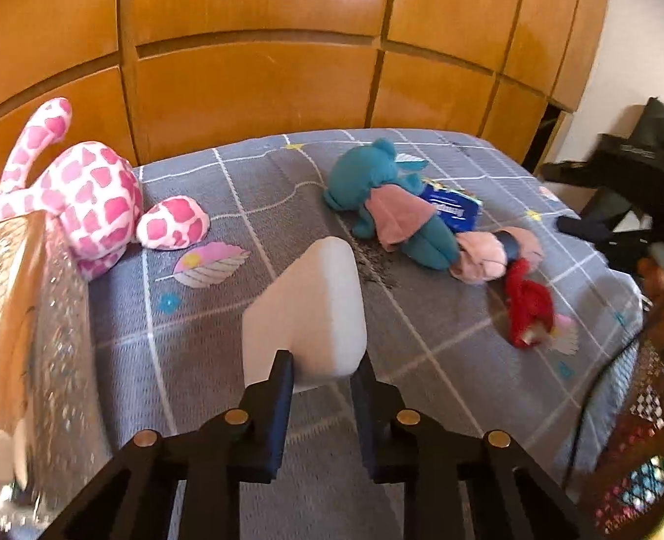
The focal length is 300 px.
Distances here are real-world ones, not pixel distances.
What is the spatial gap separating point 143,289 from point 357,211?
0.22 metres

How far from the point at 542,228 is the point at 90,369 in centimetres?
53.3

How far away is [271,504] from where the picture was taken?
12.5 cm

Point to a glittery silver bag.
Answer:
(4, 354)

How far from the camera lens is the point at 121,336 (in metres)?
0.18

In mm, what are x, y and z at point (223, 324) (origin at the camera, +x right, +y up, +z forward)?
(-77, -38, 202)

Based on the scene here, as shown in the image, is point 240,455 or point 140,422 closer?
point 240,455

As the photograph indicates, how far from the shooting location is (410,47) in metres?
0.42

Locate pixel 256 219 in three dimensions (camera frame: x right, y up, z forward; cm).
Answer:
(-7.3, 4.9, 28.3)

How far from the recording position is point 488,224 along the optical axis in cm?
34.4

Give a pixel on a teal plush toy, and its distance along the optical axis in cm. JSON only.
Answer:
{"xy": [382, 197], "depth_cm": 27.5}

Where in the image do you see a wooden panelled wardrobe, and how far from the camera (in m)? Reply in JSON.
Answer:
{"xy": [249, 60], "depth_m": 0.333}

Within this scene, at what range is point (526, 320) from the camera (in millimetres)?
204

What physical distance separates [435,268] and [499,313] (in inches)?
2.99

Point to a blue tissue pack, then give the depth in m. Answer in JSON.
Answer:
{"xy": [453, 207], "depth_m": 0.294}

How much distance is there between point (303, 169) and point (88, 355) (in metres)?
0.30

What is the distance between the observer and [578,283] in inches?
11.79

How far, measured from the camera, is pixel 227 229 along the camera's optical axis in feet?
0.88

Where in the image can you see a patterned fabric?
(642, 428)

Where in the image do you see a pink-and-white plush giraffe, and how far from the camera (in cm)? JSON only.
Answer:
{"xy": [92, 202], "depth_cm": 14.6}

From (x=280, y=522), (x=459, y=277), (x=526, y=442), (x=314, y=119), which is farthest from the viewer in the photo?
(x=314, y=119)

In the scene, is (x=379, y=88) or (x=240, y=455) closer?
(x=240, y=455)

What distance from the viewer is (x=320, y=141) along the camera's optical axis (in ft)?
1.37
